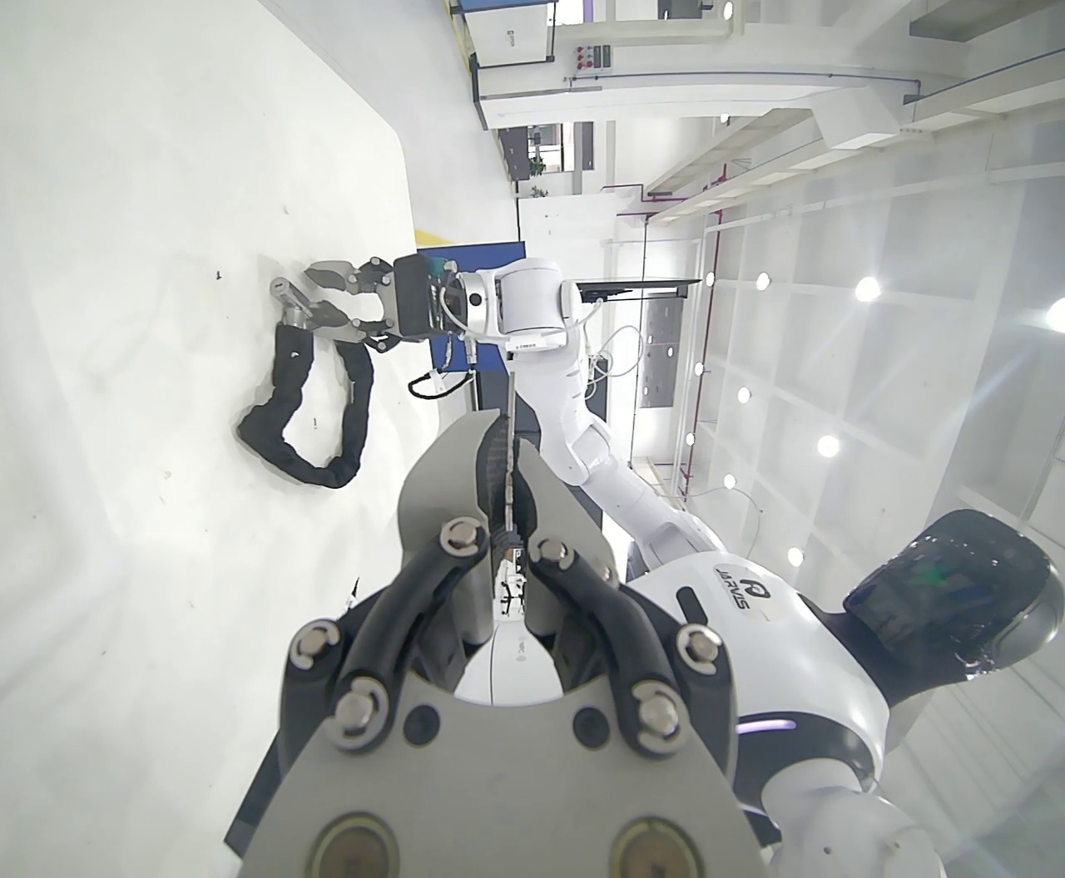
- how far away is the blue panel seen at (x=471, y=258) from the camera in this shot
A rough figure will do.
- 50 inches
